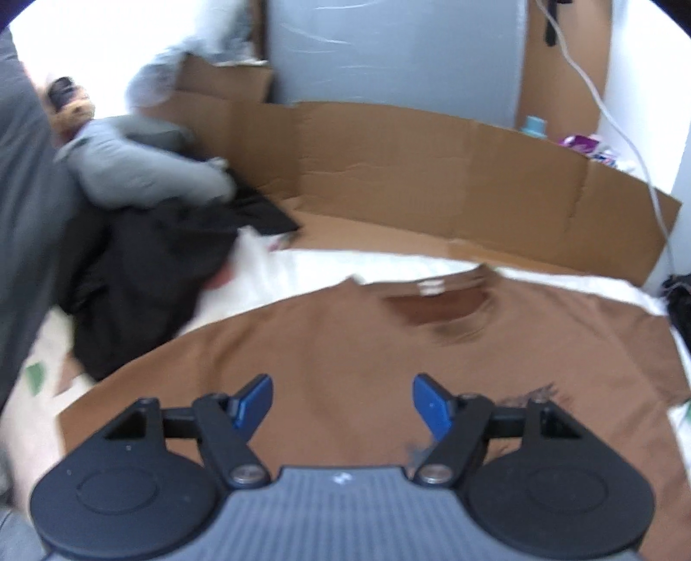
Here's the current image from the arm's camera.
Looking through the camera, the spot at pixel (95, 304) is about 29 centimeters away.
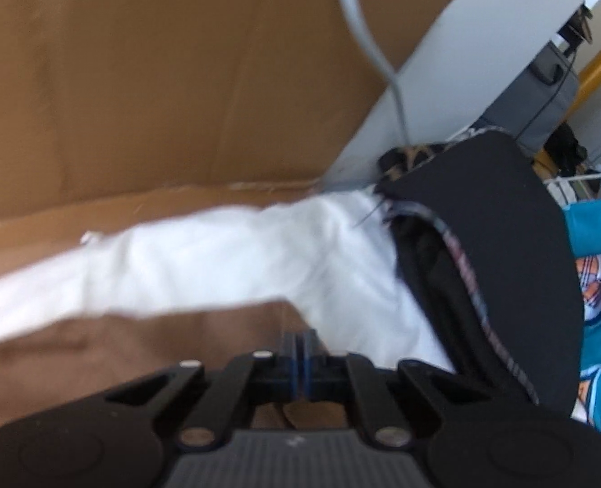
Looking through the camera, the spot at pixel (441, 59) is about 24 centimeters away.
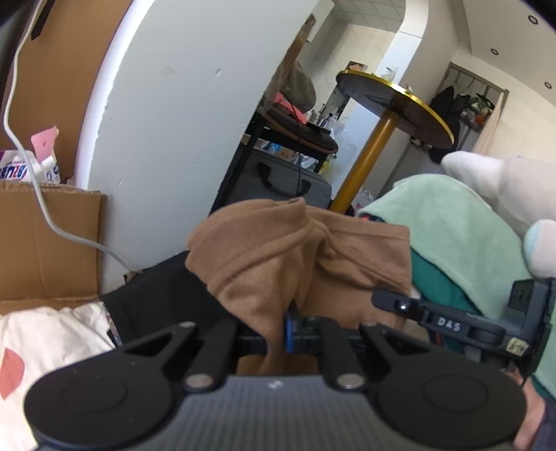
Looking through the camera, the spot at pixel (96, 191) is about 28 centimeters away.
